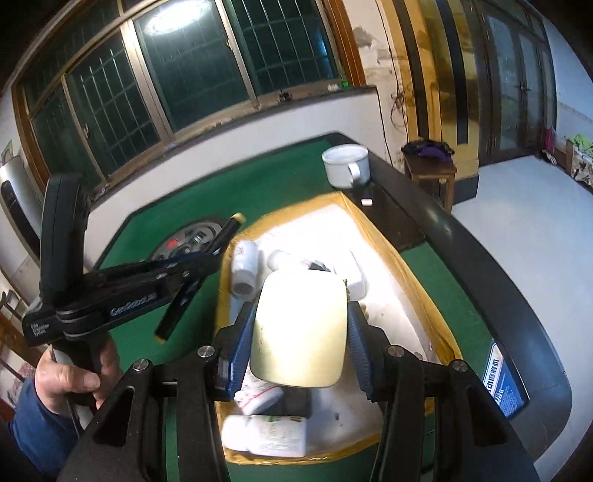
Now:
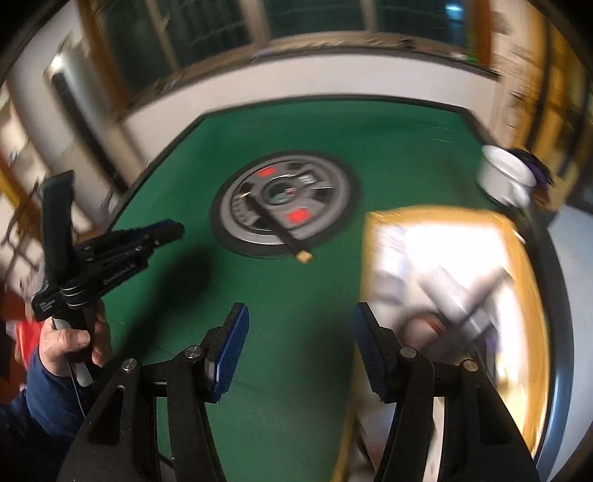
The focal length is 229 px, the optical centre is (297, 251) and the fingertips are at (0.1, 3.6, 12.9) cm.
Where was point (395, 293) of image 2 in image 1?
[244, 282]
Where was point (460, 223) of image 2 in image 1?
[303, 214]
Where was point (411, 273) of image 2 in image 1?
[262, 262]
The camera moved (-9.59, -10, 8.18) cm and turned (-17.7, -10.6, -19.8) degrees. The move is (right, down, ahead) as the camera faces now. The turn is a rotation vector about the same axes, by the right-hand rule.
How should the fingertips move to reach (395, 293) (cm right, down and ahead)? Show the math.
Same point in image 1: (244, 282)
Lens distortion: too large to triangulate
Estimated depth ≈ 19.3 cm
Right of the camera ≈ 8.9 cm
Down from the camera ≈ 3.9 cm
From the fingertips = (right, down, depth) - fingertips = (8.9, 3.9, 19.3) - (0.1, 3.6, 12.9) = (8.8, 0.3, 6.4) cm
Between the fingers? no
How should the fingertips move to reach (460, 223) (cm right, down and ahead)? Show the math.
Same point in image 1: (303, 214)
Lens distortion: too large to triangulate
Estimated depth ≈ 21.4 cm
Right of the camera ≈ 19.0 cm
Down from the camera ≈ -3.2 cm
From the fingertips = (right, down, depth) - fingertips = (19.0, -3.2, 21.4) - (0.1, 3.6, 12.9) = (18.9, -6.8, 8.5) cm
Between the fingers? no
